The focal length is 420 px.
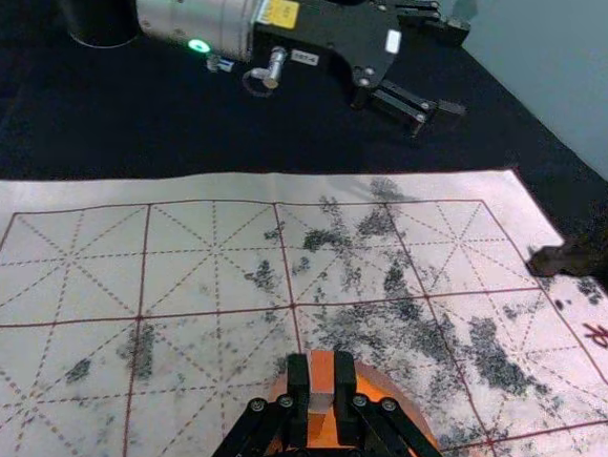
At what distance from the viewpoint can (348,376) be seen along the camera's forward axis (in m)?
0.14

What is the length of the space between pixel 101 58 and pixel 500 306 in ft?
1.62

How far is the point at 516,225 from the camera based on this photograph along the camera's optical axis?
1.195 feet

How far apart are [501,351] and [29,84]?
50.2 centimetres

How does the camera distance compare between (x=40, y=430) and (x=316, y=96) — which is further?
(x=316, y=96)

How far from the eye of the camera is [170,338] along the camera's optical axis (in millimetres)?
252

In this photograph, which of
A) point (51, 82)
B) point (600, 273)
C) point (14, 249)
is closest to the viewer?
point (14, 249)

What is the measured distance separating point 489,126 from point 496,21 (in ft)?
0.67

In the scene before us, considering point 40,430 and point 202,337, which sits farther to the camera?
point 202,337

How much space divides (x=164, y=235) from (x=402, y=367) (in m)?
0.19

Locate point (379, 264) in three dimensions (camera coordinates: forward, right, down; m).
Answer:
(0.314, 0.057, 0.027)

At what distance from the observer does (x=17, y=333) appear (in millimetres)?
242

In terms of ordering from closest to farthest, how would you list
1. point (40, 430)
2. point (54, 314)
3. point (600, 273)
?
point (40, 430) → point (54, 314) → point (600, 273)

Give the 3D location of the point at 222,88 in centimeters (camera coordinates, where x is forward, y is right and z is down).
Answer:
(46.3, -9.2, -15.7)

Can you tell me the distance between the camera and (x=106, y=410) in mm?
219

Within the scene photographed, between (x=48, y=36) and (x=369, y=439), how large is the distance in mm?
593

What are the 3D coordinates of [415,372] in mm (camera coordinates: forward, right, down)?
(256, 69, 90)

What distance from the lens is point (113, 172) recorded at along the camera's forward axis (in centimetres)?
34.7

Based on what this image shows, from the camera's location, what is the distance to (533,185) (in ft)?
1.34

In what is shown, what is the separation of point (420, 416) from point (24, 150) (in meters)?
0.37

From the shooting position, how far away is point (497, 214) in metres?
0.37

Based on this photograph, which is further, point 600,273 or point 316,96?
point 316,96

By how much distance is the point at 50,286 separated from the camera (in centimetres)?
26.7
